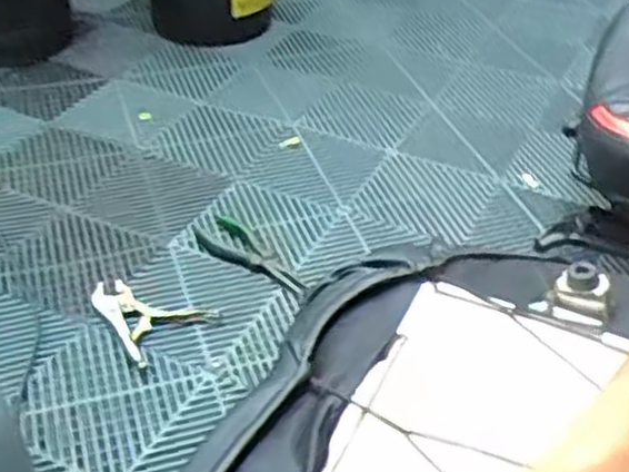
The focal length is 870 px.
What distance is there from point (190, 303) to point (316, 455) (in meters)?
0.512

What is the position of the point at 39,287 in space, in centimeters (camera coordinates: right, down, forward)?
(-37.2, 7.0, 119.5)

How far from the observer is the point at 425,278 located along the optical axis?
846mm

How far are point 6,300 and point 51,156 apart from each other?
0.325 m

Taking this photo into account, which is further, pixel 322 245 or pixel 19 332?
pixel 322 245

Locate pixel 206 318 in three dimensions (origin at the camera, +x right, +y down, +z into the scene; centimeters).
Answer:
(-14.2, 10.8, 114.8)

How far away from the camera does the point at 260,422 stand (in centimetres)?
69.7

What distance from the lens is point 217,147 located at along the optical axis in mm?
1460

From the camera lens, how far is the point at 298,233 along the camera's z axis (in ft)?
4.227

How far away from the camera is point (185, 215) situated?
1.310m

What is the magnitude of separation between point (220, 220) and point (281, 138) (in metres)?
0.247

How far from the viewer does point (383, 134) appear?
4.904 ft

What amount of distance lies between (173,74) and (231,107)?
0.169 meters

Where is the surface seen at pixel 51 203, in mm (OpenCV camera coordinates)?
(-396, -49, 1331)

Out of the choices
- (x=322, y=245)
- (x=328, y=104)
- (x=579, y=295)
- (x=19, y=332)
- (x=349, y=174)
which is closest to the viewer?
(x=579, y=295)

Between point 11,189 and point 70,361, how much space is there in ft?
1.239

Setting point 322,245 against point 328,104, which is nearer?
point 322,245

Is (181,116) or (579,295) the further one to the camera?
(181,116)

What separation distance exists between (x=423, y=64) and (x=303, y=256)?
0.591 metres

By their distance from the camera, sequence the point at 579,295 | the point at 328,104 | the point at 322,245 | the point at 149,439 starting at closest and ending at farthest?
1. the point at 579,295
2. the point at 149,439
3. the point at 322,245
4. the point at 328,104

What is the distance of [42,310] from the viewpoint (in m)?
1.167

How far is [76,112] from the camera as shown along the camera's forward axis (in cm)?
152.5

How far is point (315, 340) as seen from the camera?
0.774 m
